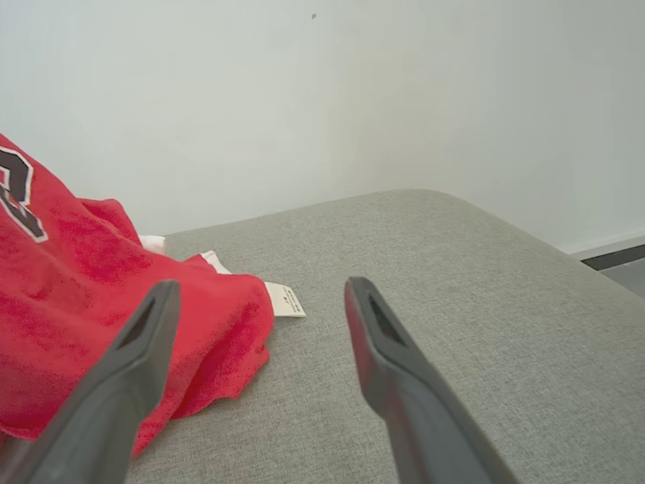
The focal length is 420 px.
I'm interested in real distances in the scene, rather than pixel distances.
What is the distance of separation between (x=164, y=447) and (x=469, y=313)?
212 mm

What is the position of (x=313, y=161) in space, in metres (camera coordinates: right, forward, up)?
(-0.015, 0.649, 0.122)

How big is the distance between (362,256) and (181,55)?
38.3 cm

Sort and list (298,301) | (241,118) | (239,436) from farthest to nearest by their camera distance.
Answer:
(241,118) > (298,301) > (239,436)

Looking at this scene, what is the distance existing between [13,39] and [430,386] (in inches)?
24.88

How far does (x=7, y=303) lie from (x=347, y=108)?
0.55 m

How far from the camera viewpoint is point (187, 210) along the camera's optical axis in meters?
0.62

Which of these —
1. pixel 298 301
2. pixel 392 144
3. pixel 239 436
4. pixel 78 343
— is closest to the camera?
pixel 78 343

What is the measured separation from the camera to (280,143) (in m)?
0.63

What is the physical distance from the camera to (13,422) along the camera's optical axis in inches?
6.55

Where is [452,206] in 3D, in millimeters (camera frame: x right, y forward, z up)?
(143, 487, 39)

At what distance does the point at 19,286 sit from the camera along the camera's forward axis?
0.578 ft

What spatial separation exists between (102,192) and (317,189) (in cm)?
32.0

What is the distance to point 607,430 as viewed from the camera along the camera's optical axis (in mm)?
205

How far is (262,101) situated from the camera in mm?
599

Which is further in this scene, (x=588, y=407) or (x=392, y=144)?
(x=392, y=144)

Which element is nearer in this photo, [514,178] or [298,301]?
[298,301]

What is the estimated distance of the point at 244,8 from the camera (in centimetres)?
55.3

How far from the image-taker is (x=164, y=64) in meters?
0.55

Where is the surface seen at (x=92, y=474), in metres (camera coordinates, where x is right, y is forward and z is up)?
(-0.036, 0.058, -0.036)

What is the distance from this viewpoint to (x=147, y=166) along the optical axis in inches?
22.87

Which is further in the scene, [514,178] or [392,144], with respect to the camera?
[514,178]
